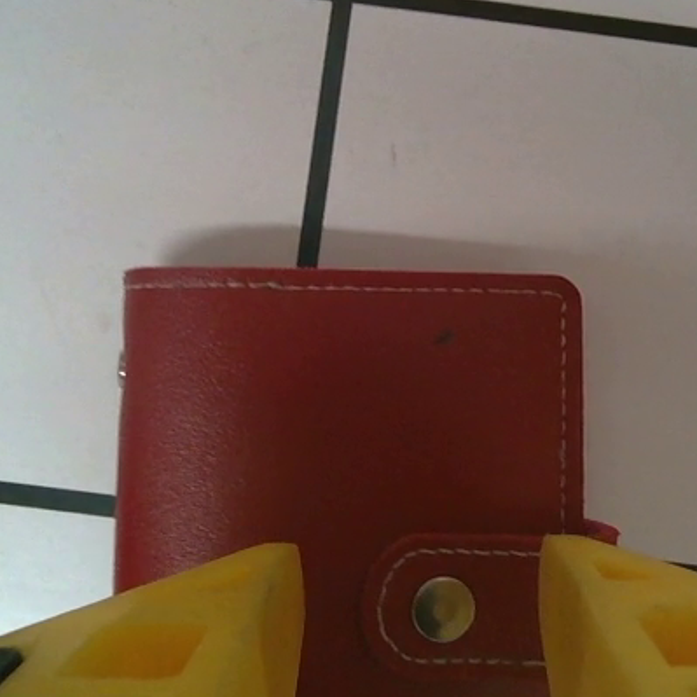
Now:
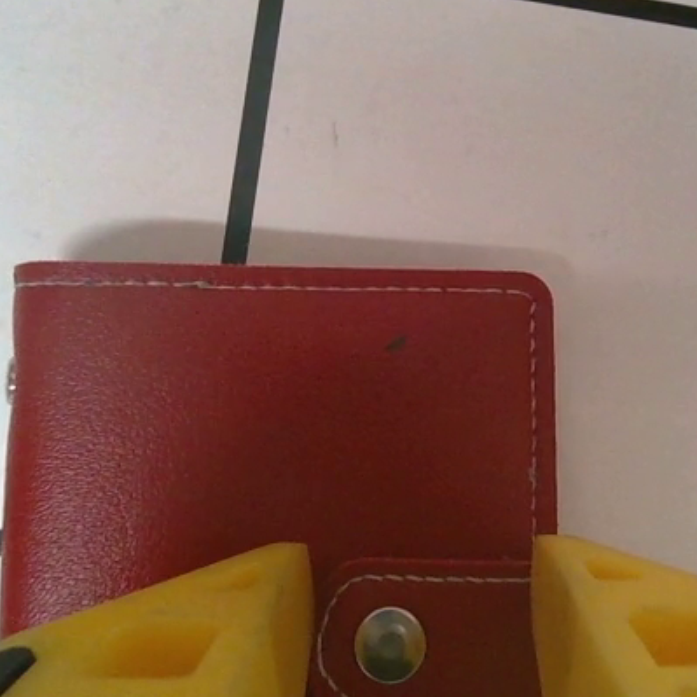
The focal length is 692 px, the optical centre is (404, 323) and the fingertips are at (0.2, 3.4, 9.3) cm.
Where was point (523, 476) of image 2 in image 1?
[554, 457]
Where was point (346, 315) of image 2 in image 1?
[398, 313]
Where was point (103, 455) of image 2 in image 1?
[195, 434]
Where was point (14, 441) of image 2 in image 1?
[124, 422]
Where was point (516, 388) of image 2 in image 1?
[548, 380]
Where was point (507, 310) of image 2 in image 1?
[540, 309]
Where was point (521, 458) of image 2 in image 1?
[552, 441]
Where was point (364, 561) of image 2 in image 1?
[418, 536]
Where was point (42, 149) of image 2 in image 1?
[143, 170]
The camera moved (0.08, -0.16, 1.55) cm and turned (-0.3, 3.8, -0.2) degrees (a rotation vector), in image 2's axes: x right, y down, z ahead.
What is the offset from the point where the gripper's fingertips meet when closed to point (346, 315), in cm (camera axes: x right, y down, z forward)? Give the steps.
Same point in image 1: (398, 313)
Lens distortion: small
With the camera's turn undone = (398, 313) rotated by (0.3, -3.8, 0.2) degrees = (352, 309)
Disparity in x = 352 − 346 = 6 px, too small to triangulate
Depth by eye ≈ 9.5 cm
Right of the camera = (x − centre x) × depth / focal length = (346 − 404) × 9.5 / 692 = -0.8 cm
Down from the camera = (y − centre y) × depth / focal length = (315 − 323) × 9.5 / 692 = -0.1 cm
From the fingertips = (right, down, depth) − fingertips = (-0.8, -0.1, 9.5) − (0.2, 3.4, 9.3) = (-1.0, -3.5, 0.2) cm
Between the fingers? no
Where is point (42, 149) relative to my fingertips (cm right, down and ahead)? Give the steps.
Same point in image 1: (143, 170)
Lens distortion: small
With the camera's turn undone = (143, 170) rotated by (0.3, -3.8, 0.2) degrees = (89, 161)
Disparity in x = 89 − 42 = 47 px
Pixels from centre = 89 − 404 = -315 px
Depth = (focal length × move right − pixels from centre × move ahead) / disparity = (692 × 0.08 − (-315) × 1.55) / 47 = (55.36 − (-488.25)) / 47 = 543.61 / 47 = 11.6 cm
Right of the camera = (x − centre x) × depth / focal length = (42 − 404) × 11.6 / 692 = -6.1 cm
Down from the camera = (y − centre y) × depth / focal length = (149 − 323) × 11.6 / 692 = -2.9 cm
From the fingertips = (right, down, depth) − fingertips = (-6.1, -2.9, 11.6) − (0.2, 3.4, 9.3) = (-6.3, -6.3, 2.3) cm
Between the fingers? no
